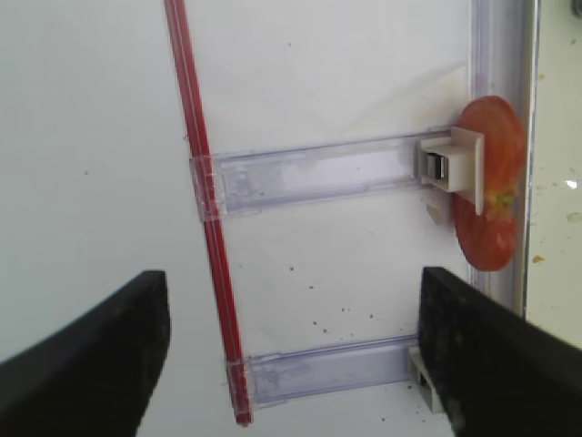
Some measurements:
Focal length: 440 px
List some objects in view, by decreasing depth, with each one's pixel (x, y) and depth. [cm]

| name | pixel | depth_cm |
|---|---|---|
| clear plastic strip | [275, 379] | 30.6 |
| clear plastic strip | [254, 182] | 26.7 |
| clear plastic strip | [481, 47] | 25.4 |
| red strip | [181, 43] | 24.2 |
| red tomato | [487, 240] | 23.4 |
| white plastic bracket | [454, 163] | 22.8 |

